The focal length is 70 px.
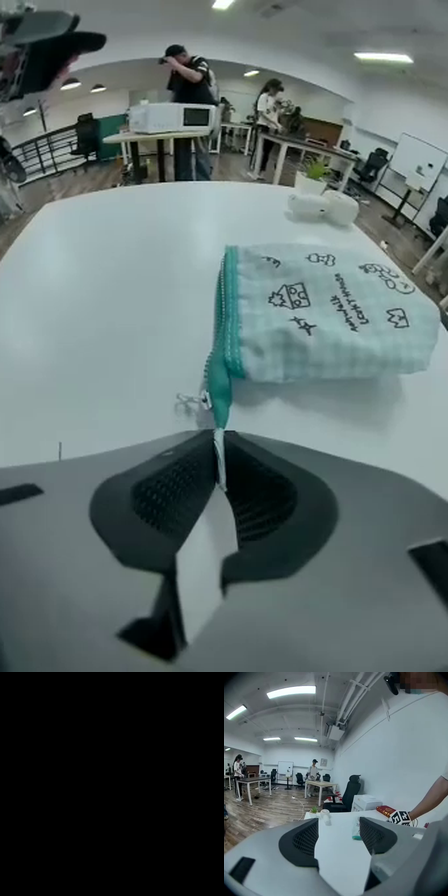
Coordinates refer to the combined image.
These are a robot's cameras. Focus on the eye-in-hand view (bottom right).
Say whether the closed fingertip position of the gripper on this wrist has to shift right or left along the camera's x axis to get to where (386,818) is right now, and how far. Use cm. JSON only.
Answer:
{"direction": "right", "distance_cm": 45.6}

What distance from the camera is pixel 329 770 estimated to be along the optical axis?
5.035 meters

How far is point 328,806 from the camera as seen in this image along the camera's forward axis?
1344mm

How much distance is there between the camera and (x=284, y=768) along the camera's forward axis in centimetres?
417.4

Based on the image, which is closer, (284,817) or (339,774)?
(284,817)

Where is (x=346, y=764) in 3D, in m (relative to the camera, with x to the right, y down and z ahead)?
(0.363, -0.716, 2.310)

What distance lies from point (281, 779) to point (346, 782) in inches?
196.32

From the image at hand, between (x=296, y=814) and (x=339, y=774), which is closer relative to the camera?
(x=296, y=814)

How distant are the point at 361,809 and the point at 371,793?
399 mm

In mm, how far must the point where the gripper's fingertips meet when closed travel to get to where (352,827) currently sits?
387

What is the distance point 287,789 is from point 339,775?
10.731 feet

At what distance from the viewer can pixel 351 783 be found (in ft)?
4.556

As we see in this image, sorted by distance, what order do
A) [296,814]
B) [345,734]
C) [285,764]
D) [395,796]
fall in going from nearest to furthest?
[395,796] → [296,814] → [345,734] → [285,764]

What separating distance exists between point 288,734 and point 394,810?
18.292 ft

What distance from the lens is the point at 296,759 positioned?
14.322 feet

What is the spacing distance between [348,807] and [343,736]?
344.1 cm

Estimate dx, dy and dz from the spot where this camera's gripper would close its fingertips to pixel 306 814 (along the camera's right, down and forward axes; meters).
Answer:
(-0.256, 0.190, 0.382)

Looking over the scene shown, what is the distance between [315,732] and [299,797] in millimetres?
3481

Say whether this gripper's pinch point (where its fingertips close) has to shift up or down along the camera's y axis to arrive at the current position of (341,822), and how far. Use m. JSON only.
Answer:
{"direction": "down", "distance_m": 0.229}

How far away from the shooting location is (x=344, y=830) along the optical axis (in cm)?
36.6

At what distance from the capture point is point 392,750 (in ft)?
2.143

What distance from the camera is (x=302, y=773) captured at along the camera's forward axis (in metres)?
4.659

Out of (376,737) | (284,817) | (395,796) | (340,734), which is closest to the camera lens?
(395,796)

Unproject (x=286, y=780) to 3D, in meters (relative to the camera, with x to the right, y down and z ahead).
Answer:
(-3.808, -0.294, 4.438)

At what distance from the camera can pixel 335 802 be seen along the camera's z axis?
61.89 inches

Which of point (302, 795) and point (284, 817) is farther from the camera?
point (302, 795)

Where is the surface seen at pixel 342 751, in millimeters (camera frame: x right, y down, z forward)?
(285, -1511, 2934)
